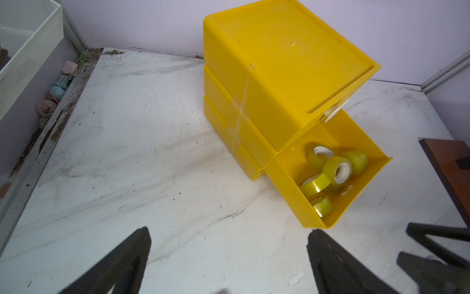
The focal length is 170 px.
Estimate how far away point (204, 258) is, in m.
0.301
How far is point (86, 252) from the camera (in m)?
0.283
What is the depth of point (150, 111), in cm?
42.0
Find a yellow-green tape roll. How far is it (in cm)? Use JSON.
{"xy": [359, 159], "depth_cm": 29.9}
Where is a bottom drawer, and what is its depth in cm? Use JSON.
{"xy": [338, 134], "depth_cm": 34.5}
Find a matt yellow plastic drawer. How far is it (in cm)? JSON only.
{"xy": [289, 69], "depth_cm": 21.8}
